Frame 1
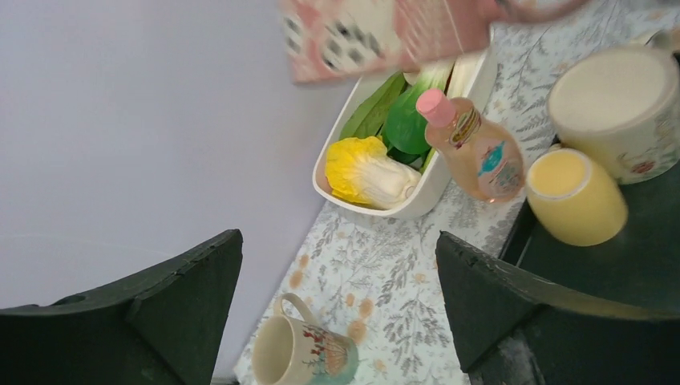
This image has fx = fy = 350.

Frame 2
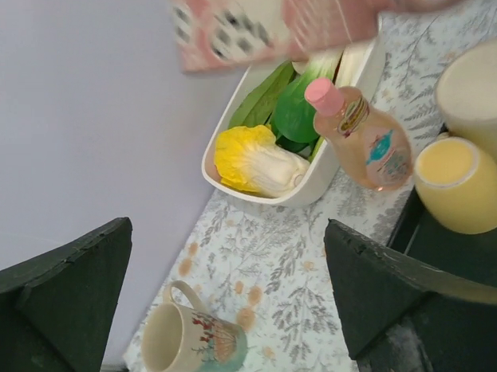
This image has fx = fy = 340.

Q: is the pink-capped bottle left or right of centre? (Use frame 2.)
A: right
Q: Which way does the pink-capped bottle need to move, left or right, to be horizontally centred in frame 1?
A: left
